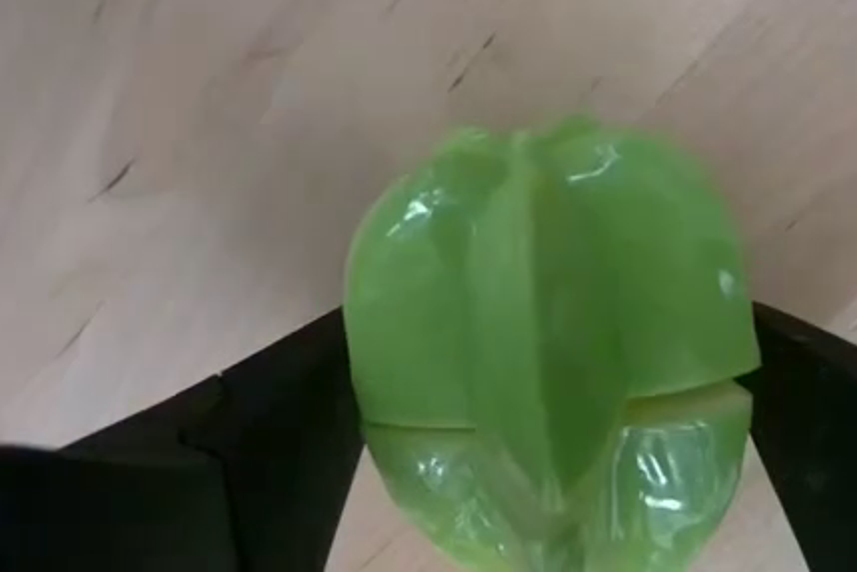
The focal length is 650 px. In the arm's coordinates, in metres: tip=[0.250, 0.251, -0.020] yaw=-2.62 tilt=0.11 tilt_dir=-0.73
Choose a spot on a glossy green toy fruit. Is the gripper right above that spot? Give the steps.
Glossy green toy fruit: at (546, 343)
Spot straight below the gripper: (561, 331)
Error right in the picture ~ -0.004 m
Error up in the picture ~ 0.015 m
Picture right, in the arm's axes = (cos(yaw), sin(yaw)) = (cos(-2.62), sin(-2.62)) = (-0.867, -0.498)
Picture up, in the arm's axes = (-sin(yaw), cos(yaw)) = (0.498, -0.867)
Move = error right * picture right + error up * picture up = -0.004 * (-0.867, -0.498) + 0.015 * (0.498, -0.867) = (0.011, -0.011) m
Goal = tip + move = (0.250, 0.251) + (0.011, -0.011) = (0.261, 0.240) m
Distance to move = sqrt(0.011**2 + (-0.011)**2) = 0.016 m
Lined up (within 0.02 m)? 0.016 < 0.02, so yes
